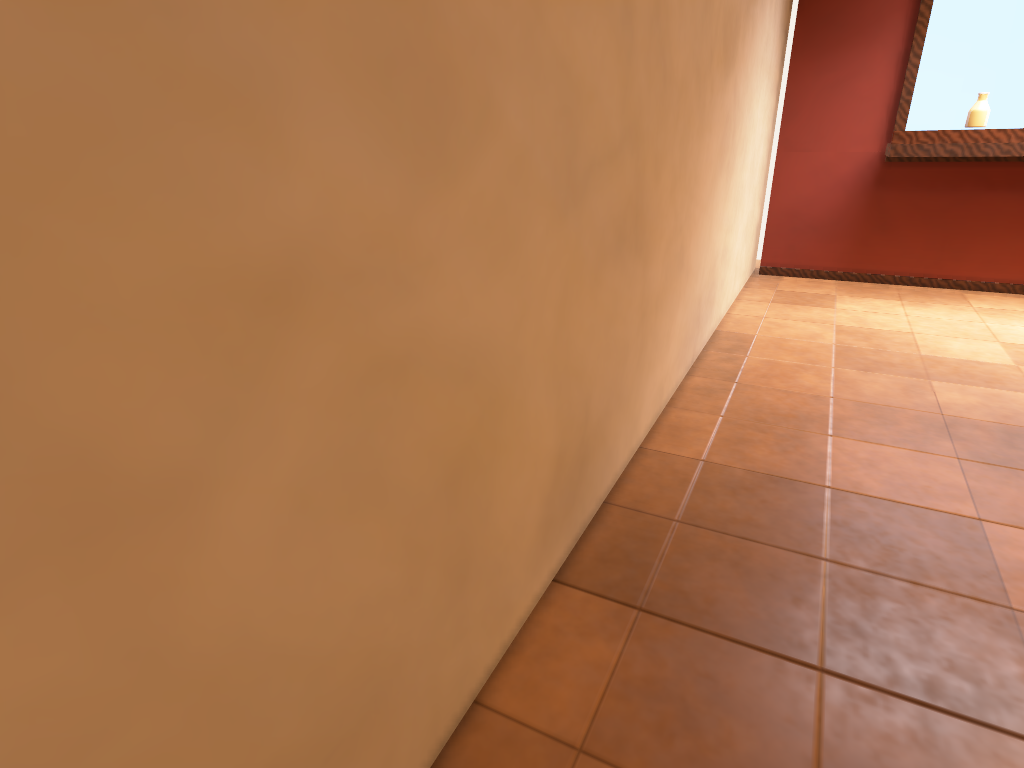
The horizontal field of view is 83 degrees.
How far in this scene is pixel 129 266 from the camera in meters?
0.416

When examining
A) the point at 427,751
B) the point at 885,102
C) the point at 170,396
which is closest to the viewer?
the point at 170,396

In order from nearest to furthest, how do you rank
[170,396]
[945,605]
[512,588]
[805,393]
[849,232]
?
[170,396]
[512,588]
[945,605]
[805,393]
[849,232]

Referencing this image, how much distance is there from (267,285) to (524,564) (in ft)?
2.796

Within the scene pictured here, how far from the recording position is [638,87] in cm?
134.8

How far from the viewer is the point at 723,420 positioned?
213.1cm

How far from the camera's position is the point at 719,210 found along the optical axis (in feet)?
8.628

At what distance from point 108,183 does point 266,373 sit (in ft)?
0.644

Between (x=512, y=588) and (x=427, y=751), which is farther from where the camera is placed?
(x=512, y=588)

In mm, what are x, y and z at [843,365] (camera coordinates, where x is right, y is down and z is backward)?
(1488, -83, -2617)

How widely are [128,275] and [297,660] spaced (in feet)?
1.451

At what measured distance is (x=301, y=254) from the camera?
55.2cm

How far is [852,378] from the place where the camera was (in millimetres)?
2475

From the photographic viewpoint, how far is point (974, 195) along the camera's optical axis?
364.8 centimetres

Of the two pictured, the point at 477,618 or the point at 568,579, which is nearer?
the point at 477,618

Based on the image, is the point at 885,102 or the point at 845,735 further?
the point at 885,102

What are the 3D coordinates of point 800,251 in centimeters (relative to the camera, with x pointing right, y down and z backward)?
(208.0, -95.5, -420.4)

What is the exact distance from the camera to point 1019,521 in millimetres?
1548

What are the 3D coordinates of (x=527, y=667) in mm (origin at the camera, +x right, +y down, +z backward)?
(31, 558, -1147)

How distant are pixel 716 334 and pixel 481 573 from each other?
2.405m

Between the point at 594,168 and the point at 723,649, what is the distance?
3.310 ft

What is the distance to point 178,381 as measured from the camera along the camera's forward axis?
0.463 m

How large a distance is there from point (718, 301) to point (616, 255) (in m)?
1.869
